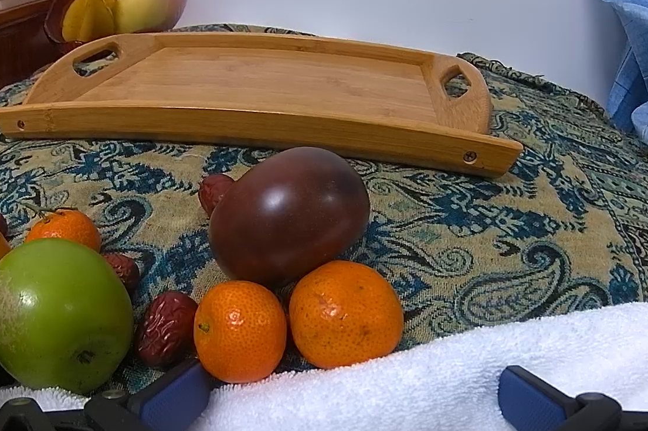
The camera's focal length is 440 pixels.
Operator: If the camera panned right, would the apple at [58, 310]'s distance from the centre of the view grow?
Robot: yes
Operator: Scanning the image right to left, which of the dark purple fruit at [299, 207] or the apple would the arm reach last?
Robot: the apple
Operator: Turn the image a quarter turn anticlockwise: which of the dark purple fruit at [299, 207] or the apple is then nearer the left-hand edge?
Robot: the dark purple fruit
